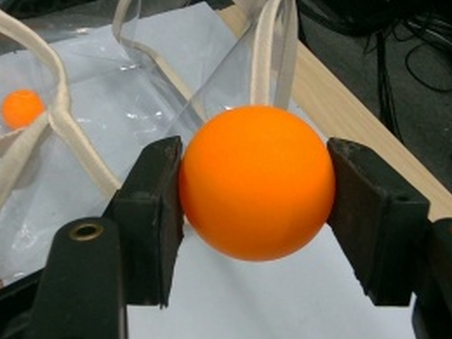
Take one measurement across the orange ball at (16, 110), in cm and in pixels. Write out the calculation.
Real span ~ 3.4 cm
Edge pixels: (5, 121), (35, 94)
Span in pixels = sqrt((35 - 5)**2 + (121 - 94)**2) = 40 px
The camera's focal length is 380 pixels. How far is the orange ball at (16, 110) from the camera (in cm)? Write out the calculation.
Depth = focal length * real span / span in pixels = 380 * 3.4 / 40 = 32.3 cm
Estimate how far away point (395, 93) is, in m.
1.408
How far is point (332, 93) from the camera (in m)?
0.479
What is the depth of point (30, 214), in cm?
31.2
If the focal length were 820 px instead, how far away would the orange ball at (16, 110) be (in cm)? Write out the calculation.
Depth = focal length * real span / span in pixels = 820 * 3.4 / 40 = 69.7 cm
